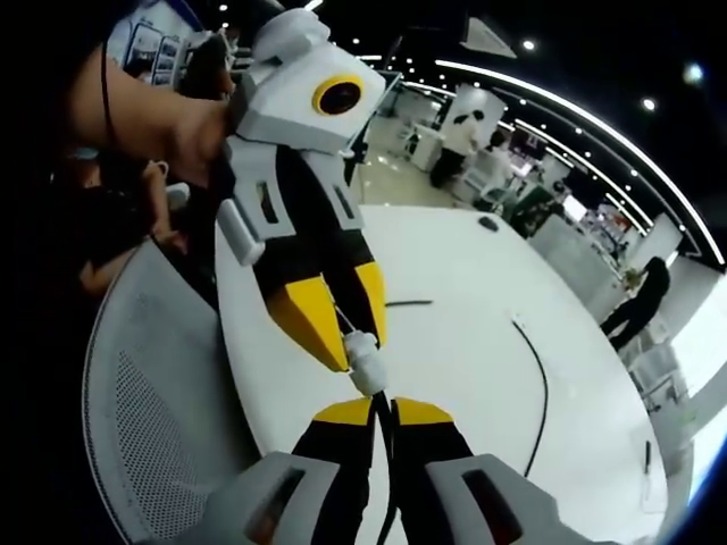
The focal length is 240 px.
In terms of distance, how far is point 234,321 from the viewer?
0.310 meters

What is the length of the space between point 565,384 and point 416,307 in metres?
0.446

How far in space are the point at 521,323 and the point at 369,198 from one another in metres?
2.293

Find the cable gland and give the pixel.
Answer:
(366,366)

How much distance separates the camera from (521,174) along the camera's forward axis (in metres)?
2.836

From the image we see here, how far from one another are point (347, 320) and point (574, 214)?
3775mm

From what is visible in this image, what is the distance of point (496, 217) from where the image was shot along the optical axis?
3.568 feet

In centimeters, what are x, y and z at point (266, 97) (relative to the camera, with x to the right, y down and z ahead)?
(-5.0, -8.6, 7.9)

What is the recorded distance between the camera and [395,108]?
468.5cm

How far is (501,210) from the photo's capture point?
2.834 meters

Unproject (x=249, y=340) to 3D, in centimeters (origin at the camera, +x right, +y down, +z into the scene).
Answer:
(-17.5, 8.2, 30.0)

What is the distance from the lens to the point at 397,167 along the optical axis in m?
3.670

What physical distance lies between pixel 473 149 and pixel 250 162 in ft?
12.112

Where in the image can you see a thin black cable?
(385, 424)

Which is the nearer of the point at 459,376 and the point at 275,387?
the point at 275,387

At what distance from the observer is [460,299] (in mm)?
511

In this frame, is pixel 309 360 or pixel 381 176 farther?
pixel 381 176

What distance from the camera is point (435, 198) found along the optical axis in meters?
3.178

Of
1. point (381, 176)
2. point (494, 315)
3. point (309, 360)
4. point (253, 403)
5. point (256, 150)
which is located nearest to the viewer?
point (256, 150)
